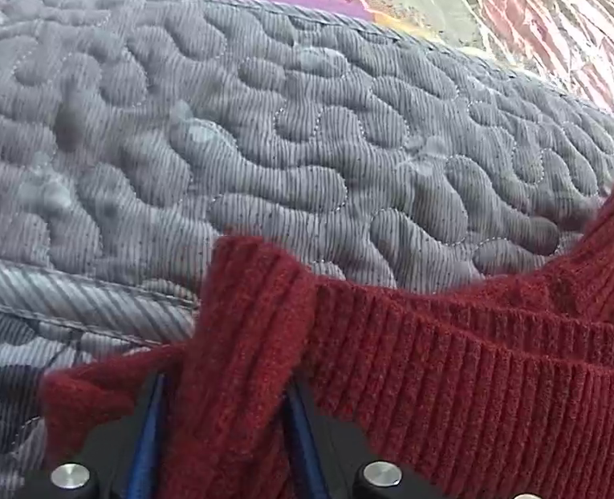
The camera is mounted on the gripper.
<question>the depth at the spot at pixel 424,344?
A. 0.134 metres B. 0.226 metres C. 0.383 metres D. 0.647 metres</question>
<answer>A</answer>
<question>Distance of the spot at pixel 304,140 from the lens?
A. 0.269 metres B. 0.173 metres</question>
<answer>B</answer>
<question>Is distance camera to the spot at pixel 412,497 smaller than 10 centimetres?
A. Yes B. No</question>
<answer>A</answer>
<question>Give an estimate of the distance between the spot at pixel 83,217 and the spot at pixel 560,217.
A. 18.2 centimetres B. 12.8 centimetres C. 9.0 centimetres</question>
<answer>A</answer>
